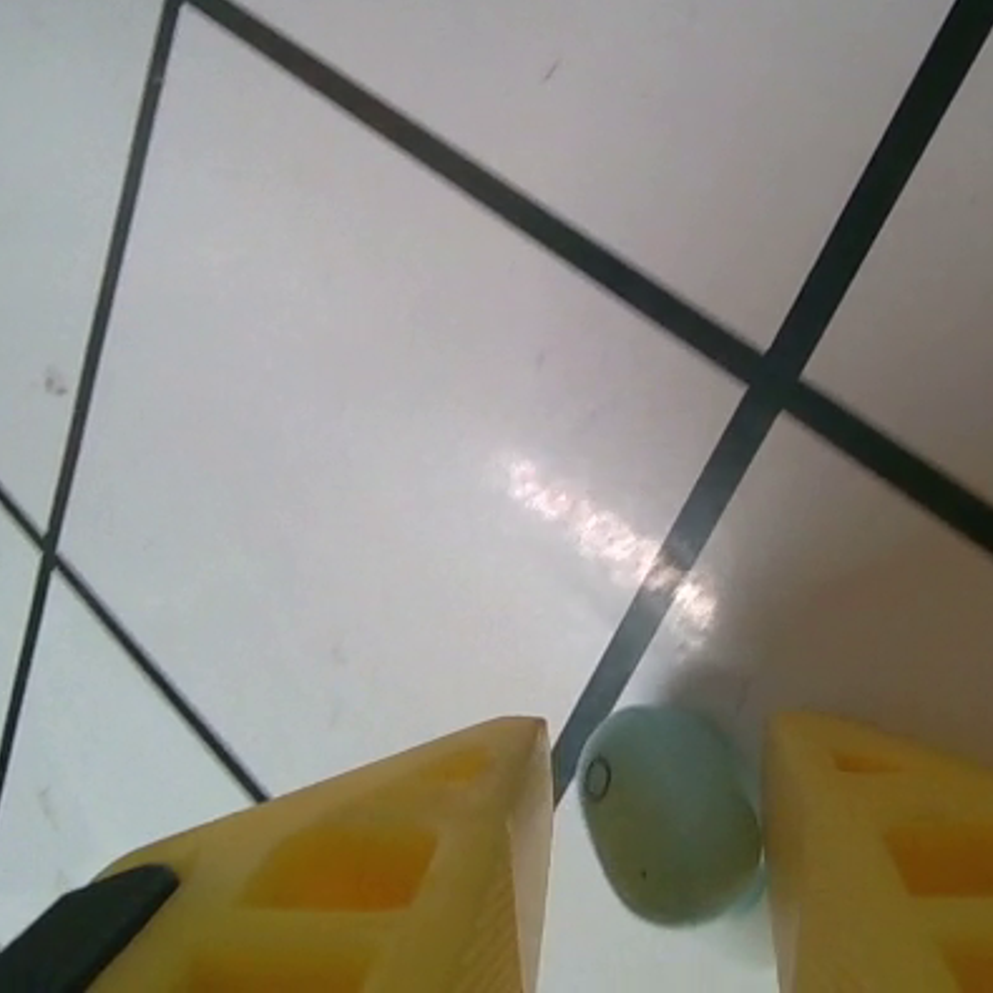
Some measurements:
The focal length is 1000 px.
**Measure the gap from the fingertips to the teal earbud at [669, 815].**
0.005 m

